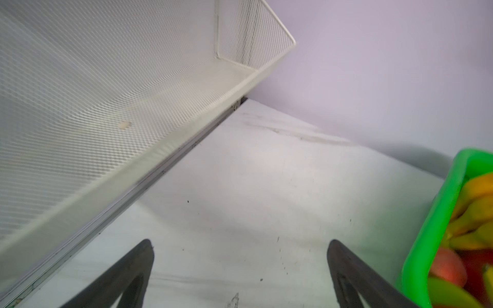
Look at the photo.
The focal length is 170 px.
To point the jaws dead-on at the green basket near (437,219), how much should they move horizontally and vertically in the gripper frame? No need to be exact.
20 cm right, 5 cm down
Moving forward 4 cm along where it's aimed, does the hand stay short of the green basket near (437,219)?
yes
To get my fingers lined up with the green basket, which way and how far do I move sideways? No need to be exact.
20 cm right
